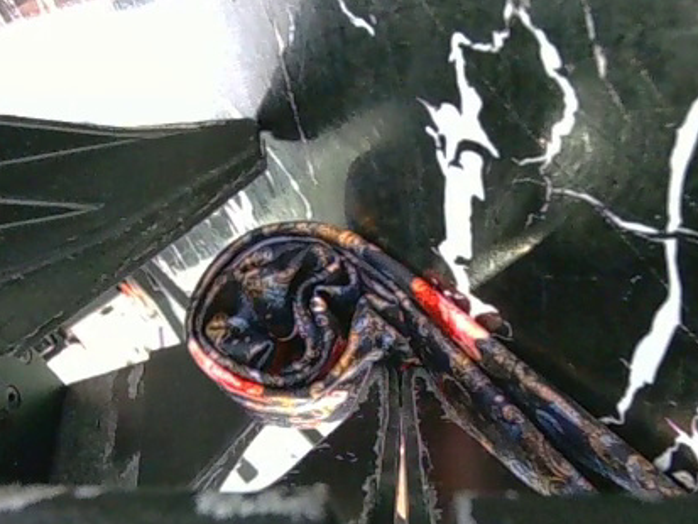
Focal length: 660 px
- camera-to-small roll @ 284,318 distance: 14.1 centimetres.
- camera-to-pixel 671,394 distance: 8.6 centimetres.
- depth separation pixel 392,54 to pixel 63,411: 9.9 centimetres.
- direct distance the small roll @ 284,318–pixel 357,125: 4.7 centimetres.
